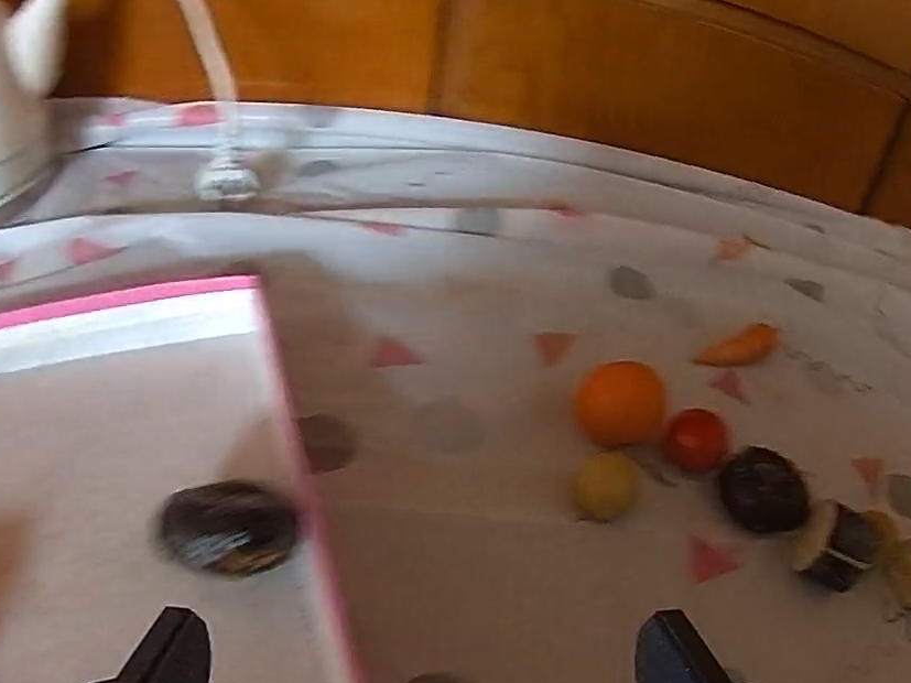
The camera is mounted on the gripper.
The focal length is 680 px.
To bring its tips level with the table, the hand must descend 8.5 centimeters.
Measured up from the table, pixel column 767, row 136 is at 7.2 centimeters.
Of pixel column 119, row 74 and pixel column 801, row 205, pixel column 119, row 74 is higher.
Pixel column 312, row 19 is 9.4 centimeters above the table.
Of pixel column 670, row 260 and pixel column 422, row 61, pixel column 422, row 61 is higher.
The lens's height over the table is 20.3 centimeters.
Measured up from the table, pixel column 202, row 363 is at 0.0 centimeters.
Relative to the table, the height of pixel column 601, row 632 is 0.0 centimeters.
